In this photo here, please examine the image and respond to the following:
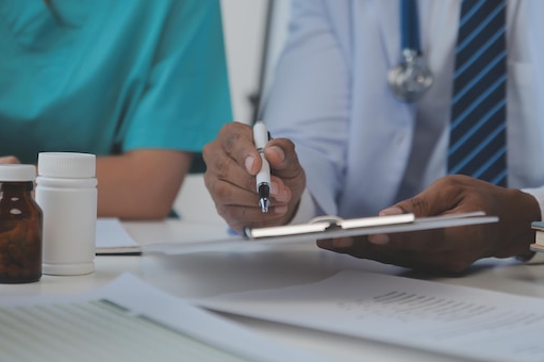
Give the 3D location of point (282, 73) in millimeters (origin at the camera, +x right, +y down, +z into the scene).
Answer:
(18, -179, 1274)

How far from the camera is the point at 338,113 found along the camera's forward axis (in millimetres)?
1233

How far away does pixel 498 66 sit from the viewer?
1.10 m

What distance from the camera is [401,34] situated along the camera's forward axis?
1184mm

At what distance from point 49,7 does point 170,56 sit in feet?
0.71

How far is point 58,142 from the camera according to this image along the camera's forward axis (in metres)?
1.31

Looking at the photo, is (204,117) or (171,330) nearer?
(171,330)

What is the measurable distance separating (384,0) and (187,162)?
16.7 inches

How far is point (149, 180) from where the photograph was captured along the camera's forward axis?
1.22 metres

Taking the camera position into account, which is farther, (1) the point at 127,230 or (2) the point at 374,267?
(1) the point at 127,230

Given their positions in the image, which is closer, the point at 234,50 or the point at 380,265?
the point at 380,265

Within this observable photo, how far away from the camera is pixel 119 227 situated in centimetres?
97

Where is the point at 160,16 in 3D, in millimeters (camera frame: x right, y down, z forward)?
(-193, -284, 1314)

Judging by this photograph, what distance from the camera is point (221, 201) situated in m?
0.86

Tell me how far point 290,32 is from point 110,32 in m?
0.31

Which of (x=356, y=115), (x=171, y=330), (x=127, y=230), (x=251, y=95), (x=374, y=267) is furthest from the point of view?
(x=251, y=95)

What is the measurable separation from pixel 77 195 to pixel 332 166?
629mm

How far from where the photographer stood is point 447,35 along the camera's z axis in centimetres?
117

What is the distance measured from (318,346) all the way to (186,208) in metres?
2.17

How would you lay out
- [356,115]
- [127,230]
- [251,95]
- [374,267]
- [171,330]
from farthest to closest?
[251,95], [356,115], [127,230], [374,267], [171,330]

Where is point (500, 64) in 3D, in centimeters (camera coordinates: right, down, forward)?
(33, -17, 110)

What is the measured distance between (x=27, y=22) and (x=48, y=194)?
0.73 m

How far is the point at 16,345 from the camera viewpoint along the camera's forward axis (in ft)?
1.31
